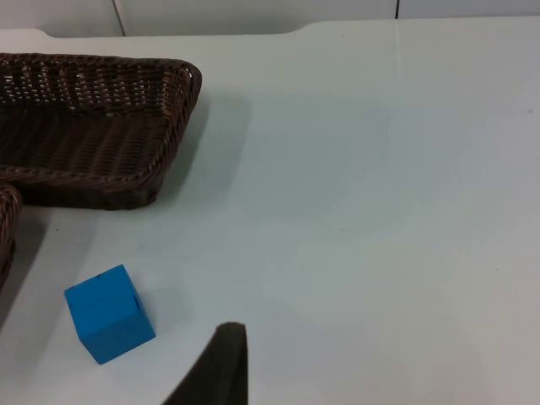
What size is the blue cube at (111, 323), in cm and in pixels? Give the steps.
True size ~ 6.6 cm
Edge pixels: (90, 278), (125, 352)
Size in pixels = sqrt((125 - 90)**2 + (352 - 278)**2) = 82 px
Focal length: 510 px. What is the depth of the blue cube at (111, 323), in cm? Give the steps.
Distance = focal length * true size / size in pixels = 510 * 6.6 / 82 = 41.0 cm
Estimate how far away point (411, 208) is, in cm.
49.5
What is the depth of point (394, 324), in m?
0.420
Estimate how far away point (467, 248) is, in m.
0.461
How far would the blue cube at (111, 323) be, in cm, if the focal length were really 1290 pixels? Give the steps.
Distance = focal length * true size / size in pixels = 1290 * 6.6 / 82 = 103.8 cm
